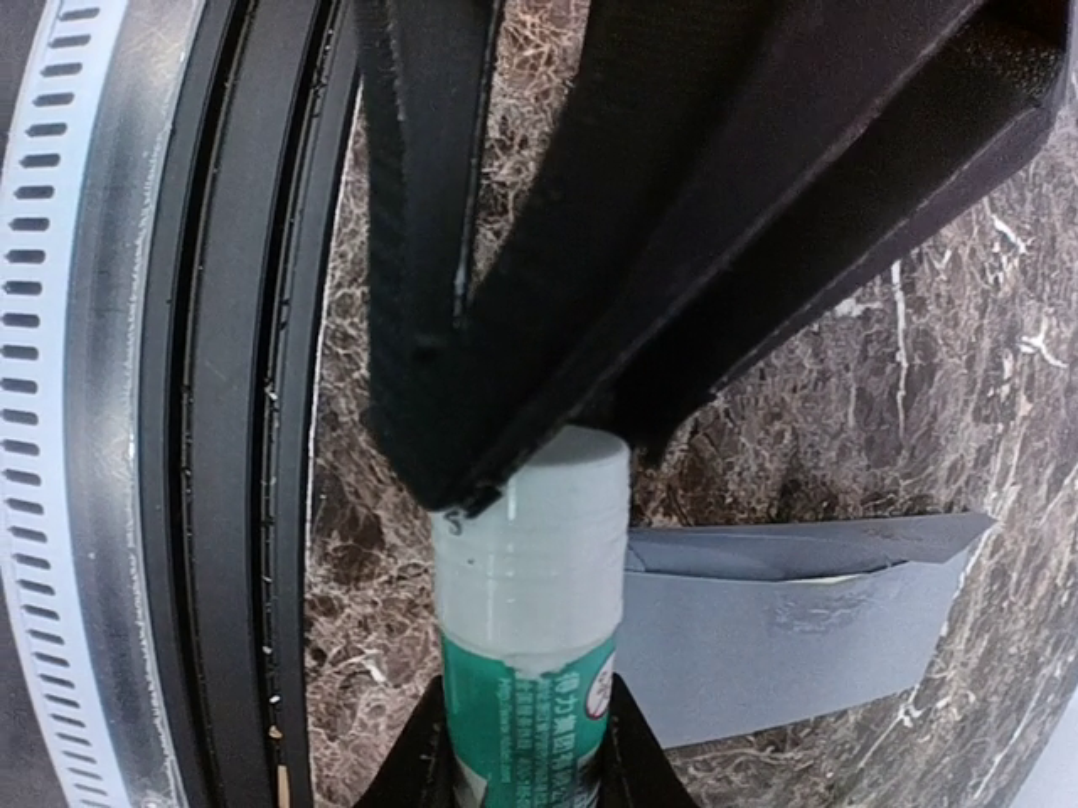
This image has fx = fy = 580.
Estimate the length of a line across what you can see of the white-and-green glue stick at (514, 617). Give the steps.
Real span ~ 2.1 cm
Endpoints: (438, 617), (620, 617)
Span in pixels = 620 - 438 = 182 px
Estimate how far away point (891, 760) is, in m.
0.276
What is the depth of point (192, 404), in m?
0.162
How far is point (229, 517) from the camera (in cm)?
17.0
